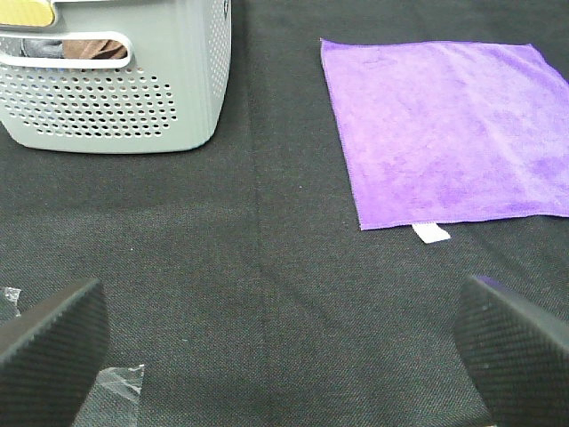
Q1. The tag located at [431, 233] would fall on which page of a book spread, left or right, if the image is printed mirrored?
Options: right | left
A1. left

Q2. Want the tag located at [431, 233] closer to the image centre? Push it from which side, right or left?
Options: right | left
A2. right

